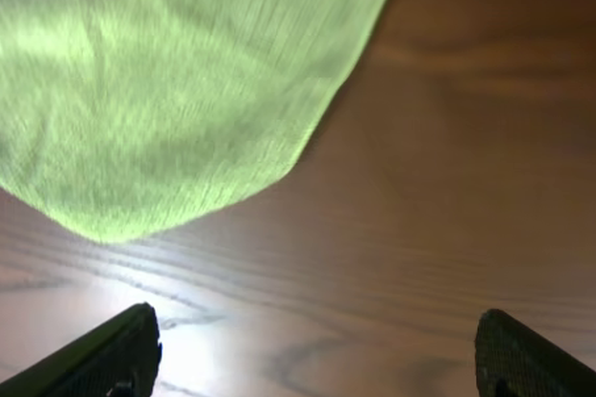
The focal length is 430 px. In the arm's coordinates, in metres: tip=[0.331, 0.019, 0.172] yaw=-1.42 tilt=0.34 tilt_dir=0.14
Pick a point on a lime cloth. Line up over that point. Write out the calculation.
Lime cloth: at (124, 75)
Going straight down, the gripper lands at: (315, 216)
Gap right in the image: about -0.120 m
Gap up in the image: about 0.089 m
Image right, in the arm's axes = (cos(yaw), sin(yaw)) = (cos(-1.42), sin(-1.42)) = (0.150, -0.989)
Image up, in the arm's axes = (-sin(yaw), cos(yaw)) = (0.989, 0.150)
Move = gap right * image right + gap up * image up = -0.120 * (0.150, -0.989) + 0.089 * (0.989, 0.150) = (0.070, 0.132) m
New position = tip + move = (0.331, 0.019) + (0.070, 0.132) = (0.401, 0.151) m
Distance to move = sqrt(0.070^2 + 0.132^2) = 0.149 m
Lined up to begin with (within 0.02 m)? 0.149 >= 0.02, so no
